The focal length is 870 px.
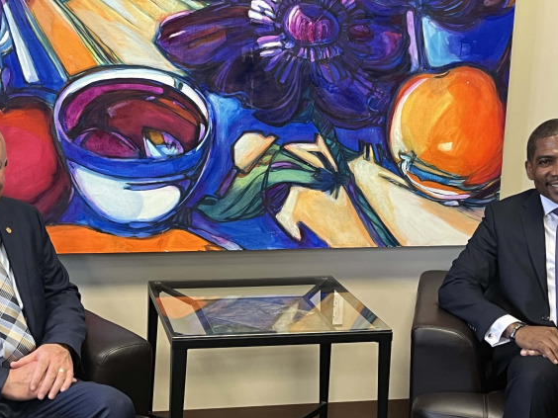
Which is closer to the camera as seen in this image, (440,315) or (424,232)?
(440,315)

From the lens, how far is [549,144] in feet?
10.5

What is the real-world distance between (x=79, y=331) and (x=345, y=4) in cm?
163

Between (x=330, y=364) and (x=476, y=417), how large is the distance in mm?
1001

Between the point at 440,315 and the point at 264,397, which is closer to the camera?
the point at 440,315

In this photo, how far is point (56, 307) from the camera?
2938mm

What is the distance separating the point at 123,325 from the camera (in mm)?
3539

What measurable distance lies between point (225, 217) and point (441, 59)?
1089 millimetres

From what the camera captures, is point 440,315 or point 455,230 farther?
point 455,230

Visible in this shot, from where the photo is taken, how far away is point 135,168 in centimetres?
334

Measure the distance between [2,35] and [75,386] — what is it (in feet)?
4.40

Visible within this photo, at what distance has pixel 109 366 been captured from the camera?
9.04 feet

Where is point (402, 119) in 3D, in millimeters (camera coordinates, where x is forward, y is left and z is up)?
(3556, -501, 366)

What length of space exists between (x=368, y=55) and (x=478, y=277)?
977mm

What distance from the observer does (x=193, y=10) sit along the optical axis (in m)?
3.30

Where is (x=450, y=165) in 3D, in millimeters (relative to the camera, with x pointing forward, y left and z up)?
(3642, -716, 181)

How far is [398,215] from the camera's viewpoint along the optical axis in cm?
363

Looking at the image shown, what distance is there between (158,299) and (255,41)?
1.06 m

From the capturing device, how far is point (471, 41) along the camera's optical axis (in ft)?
11.7

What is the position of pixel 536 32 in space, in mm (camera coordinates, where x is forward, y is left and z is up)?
(3720, -1089, 747)

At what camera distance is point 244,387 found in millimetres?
3685
